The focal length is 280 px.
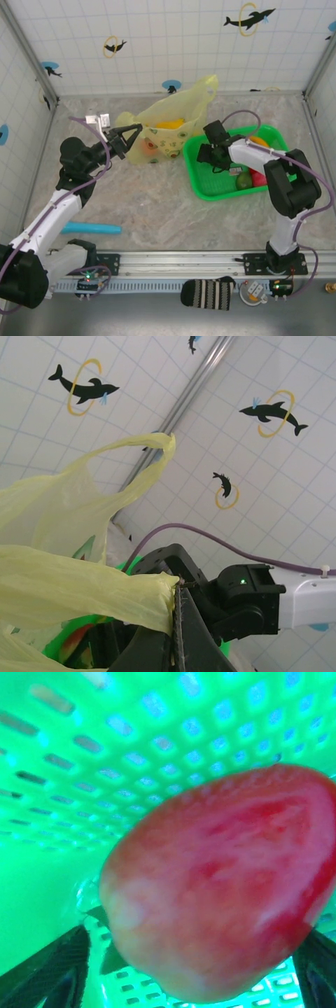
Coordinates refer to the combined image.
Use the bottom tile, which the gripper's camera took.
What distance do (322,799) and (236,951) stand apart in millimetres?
46

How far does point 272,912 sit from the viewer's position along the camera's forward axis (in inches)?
2.60

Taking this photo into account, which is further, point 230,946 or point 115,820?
point 115,820

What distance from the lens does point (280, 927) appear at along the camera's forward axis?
0.219 feet

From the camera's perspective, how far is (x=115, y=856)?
0.278 ft

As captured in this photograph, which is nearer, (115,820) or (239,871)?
(239,871)

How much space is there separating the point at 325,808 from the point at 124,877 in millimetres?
58

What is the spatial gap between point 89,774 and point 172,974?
0.189ft

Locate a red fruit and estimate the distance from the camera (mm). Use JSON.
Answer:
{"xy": [224, 882], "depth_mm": 70}

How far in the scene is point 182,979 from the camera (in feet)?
0.244

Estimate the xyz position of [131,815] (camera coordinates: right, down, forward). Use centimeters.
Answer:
(-1.2, -0.8, 9.3)

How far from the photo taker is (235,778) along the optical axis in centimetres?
7.9

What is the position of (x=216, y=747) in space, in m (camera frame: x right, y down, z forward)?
(0.013, -0.024, 0.070)

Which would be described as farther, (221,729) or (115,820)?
(115,820)

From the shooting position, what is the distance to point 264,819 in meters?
0.070

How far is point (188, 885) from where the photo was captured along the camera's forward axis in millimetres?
73

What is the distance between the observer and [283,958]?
0.236 feet

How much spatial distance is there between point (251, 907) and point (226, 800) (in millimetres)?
29
